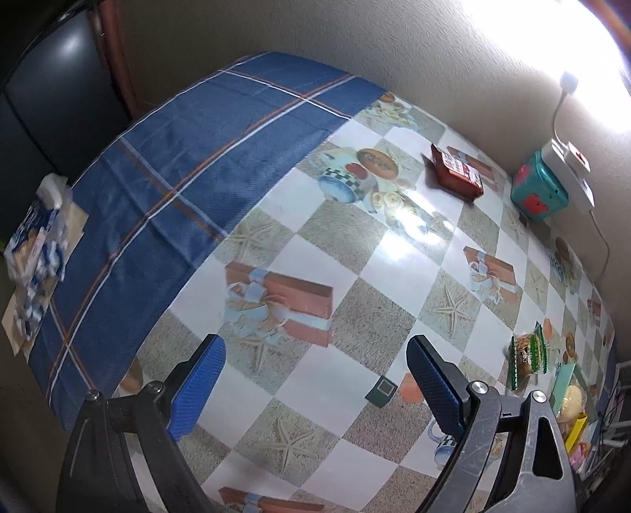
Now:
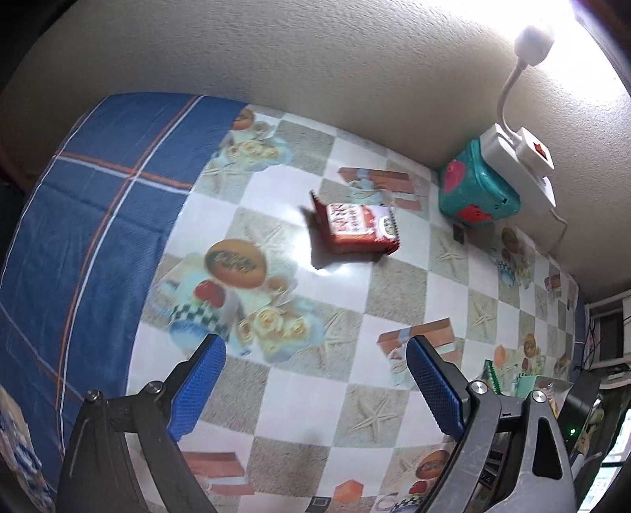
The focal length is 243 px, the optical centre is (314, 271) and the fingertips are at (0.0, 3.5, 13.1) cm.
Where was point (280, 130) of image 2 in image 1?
[411, 112]
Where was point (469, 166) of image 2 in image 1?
[533, 165]
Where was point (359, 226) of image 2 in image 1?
[460, 170]
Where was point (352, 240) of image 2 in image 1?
[455, 175]
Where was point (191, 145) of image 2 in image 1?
[350, 98]
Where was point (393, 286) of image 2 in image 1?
[476, 221]
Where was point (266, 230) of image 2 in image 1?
[399, 155]
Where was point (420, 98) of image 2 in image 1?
[503, 115]
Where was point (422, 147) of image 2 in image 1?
[502, 153]
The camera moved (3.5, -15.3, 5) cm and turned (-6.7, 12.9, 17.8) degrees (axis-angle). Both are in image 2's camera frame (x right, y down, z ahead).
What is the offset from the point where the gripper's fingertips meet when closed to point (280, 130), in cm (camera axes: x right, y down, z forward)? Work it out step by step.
Match in image 1: (411, 112)
Lens distortion: too large to triangulate
Estimated depth ≈ 23.2 cm
Right of the camera ≈ -3.7 cm
Down from the camera ≈ -15.4 cm
From the fingertips = (right, down, depth) − fingertips = (-3.7, -15.4, 23.2) − (0.0, 3.5, 13.1) = (-3.7, -18.9, 10.1) cm
Between the fingers? no
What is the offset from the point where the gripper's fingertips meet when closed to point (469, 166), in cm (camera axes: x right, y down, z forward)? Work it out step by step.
Match in image 1: (533, 165)
Lens distortion: too large to triangulate
Estimated depth ≈ 20.3 cm
Right of the camera ≈ 16.6 cm
Down from the camera ≈ -11.3 cm
From the fingertips = (right, down, depth) − fingertips = (16.6, -11.3, 20.3) − (0.0, 3.5, 13.1) = (16.6, -14.8, 7.2) cm
Between the fingers? no
